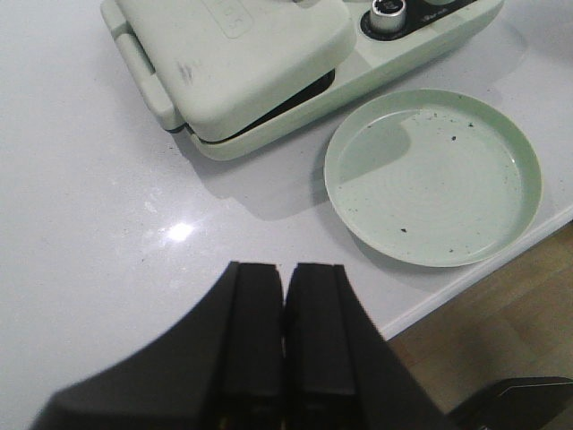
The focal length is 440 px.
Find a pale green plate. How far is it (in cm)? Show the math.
Position in the image: (432, 176)
Edge pixels: (325, 178), (541, 178)
Size in pixels = 541 - 325 = 216 px
True size ≈ 18.2 cm
Depth = focal length × true size / size in pixels = 440 × 18.2 / 216 = 37.1 cm
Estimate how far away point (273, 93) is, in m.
0.358
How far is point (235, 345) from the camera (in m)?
0.080
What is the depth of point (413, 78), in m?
0.462
